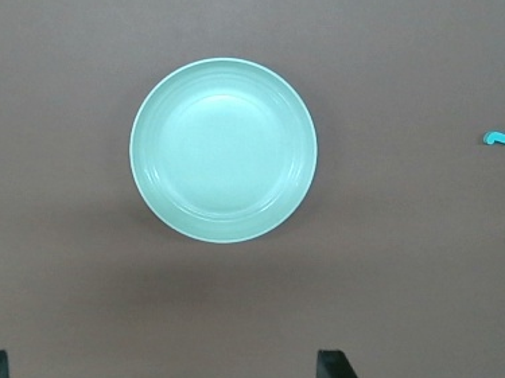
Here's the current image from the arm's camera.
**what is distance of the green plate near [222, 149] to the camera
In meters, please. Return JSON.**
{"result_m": 0.571}

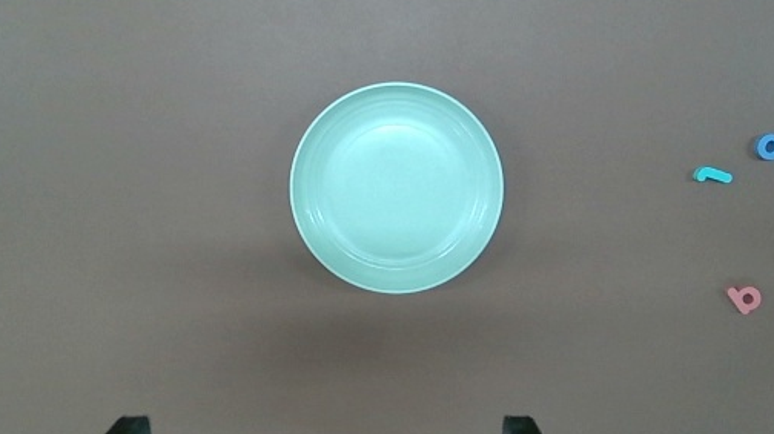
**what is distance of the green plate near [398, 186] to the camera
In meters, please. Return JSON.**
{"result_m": 0.571}

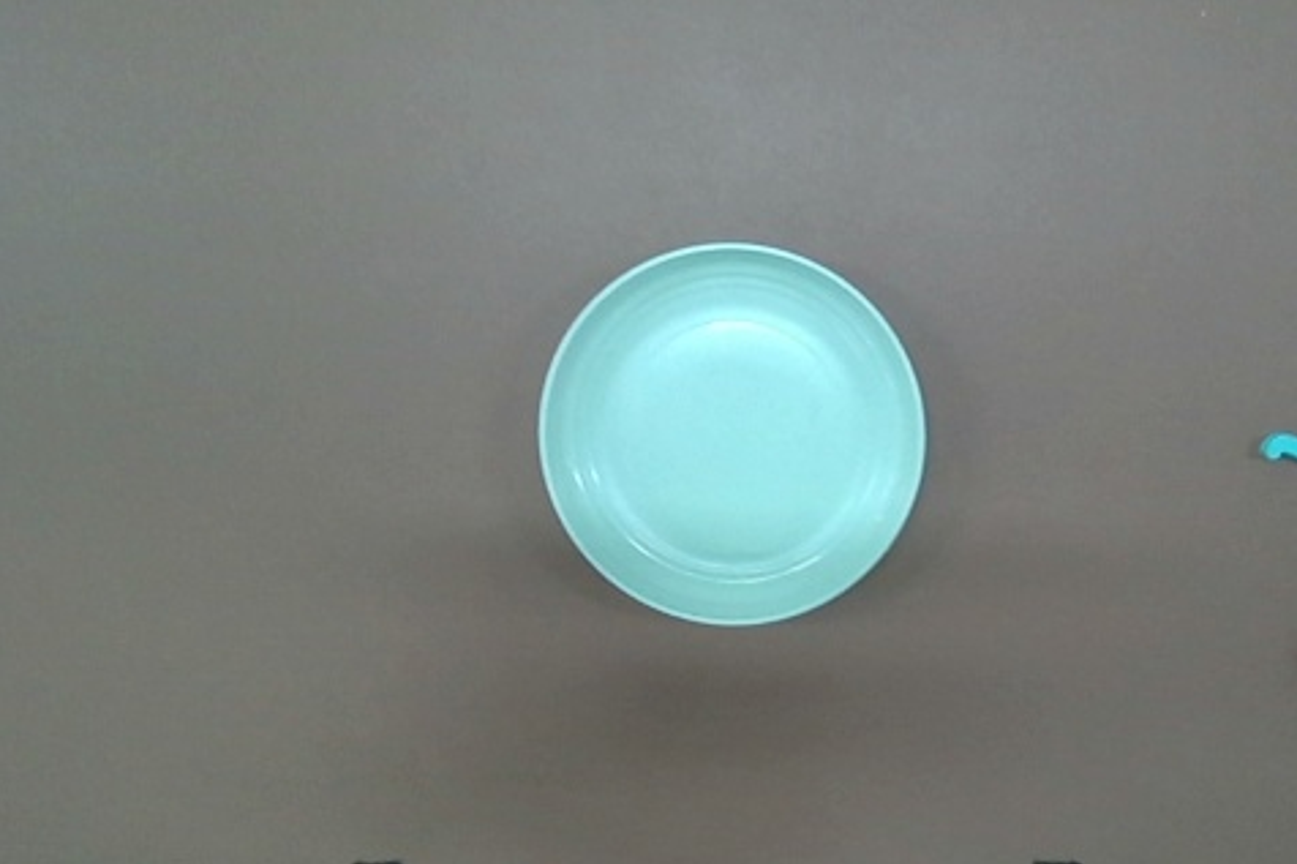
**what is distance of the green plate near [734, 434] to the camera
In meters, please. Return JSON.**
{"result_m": 0.562}

